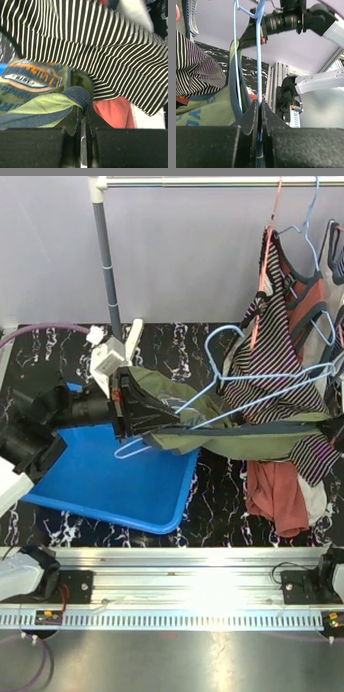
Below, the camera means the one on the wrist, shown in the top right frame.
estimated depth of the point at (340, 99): 81.7 centimeters
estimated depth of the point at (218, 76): 61.9 centimeters
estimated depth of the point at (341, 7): 61.0 centimeters
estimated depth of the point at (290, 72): 84.2 centimeters
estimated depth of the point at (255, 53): 82.3 centimeters
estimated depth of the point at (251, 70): 76.0 centimeters
